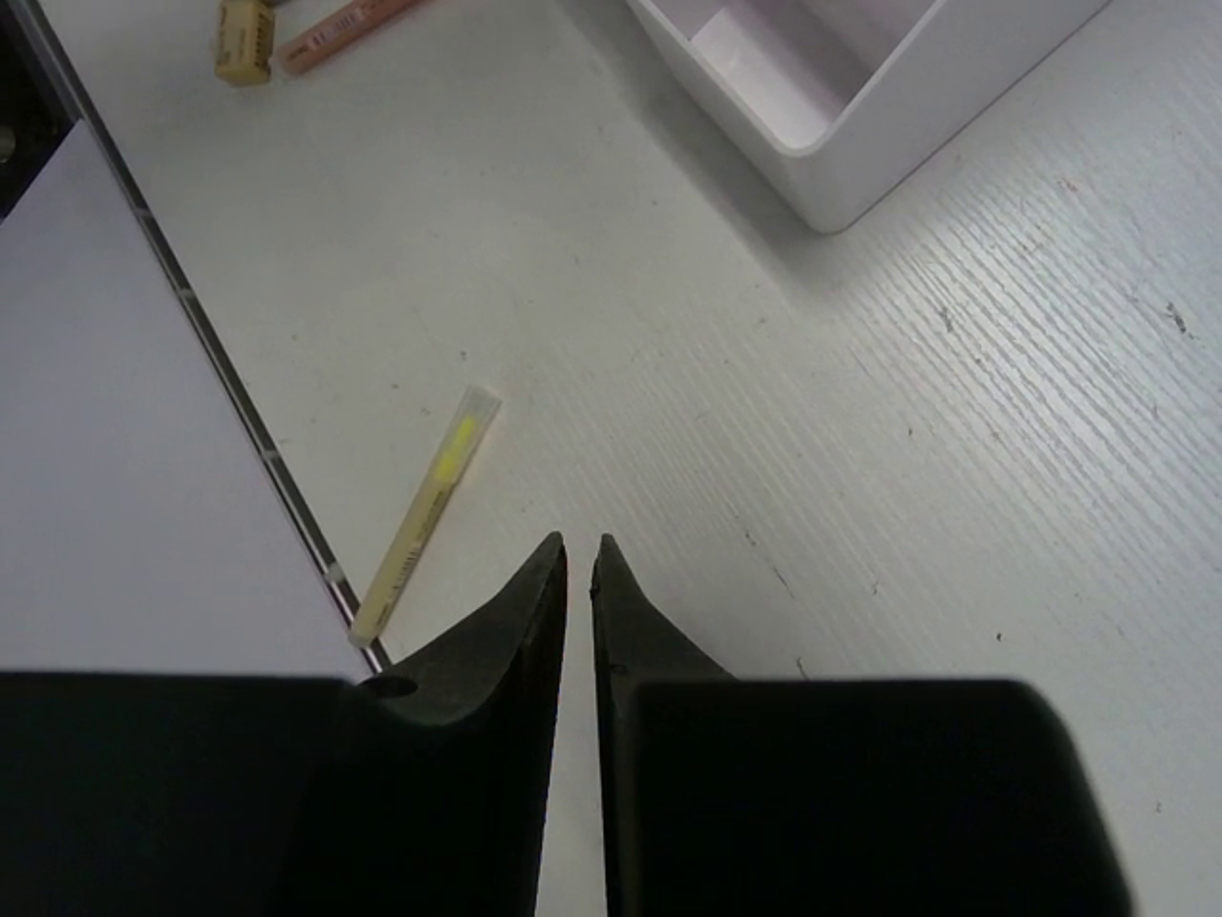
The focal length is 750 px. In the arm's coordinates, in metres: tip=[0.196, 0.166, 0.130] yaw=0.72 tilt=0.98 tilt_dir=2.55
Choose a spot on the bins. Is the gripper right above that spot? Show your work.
Bins: pixel (898, 115)
Spot straight below the gripper: (717, 533)
Error right in the picture ≈ 0.061 m
Error up in the picture ≈ 0.110 m
Picture right, in the arm's axes = (cos(yaw), sin(yaw)) = (cos(0.72), sin(0.72)) = (0.752, 0.659)
Picture up, in the arm's axes = (-sin(yaw), cos(yaw)) = (-0.659, 0.752)
Move = error right * picture right + error up * picture up = 0.061 * (0.752, 0.659) + 0.110 * (-0.659, 0.752) = (-0.027, 0.123) m
Goal = tip + move = (0.196, 0.166) + (-0.027, 0.123) = (0.169, 0.289) m
Distance to move = sqrt((-0.027)^2 + 0.123^2) = 0.126 m
Lined up (within 0.02 m)? 0.126 >= 0.02, so no
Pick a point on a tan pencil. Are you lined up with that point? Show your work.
Tan pencil: pixel (422, 507)
Spot straight below the gripper: (717, 533)
Error right in the picture ≈ -0.118 m
Error up in the picture ≈ 0.008 m
Picture right, in the arm's axes = (cos(yaw), sin(yaw)) = (cos(0.72), sin(0.72)) = (0.752, 0.659)
Picture up, in the arm's axes = (-sin(yaw), cos(yaw)) = (-0.659, 0.752)
Move = error right * picture right + error up * picture up = -0.118 * (0.752, 0.659) + 0.008 * (-0.659, 0.752) = (-0.094, -0.072) m
Goal = tip + move = (0.196, 0.166) + (-0.094, -0.072) = (0.102, 0.094) m
Distance to move = sqrt((-0.094)^2 + (-0.072)^2) = 0.118 m
Lined up (within 0.02 m)? 0.118 >= 0.02, so no
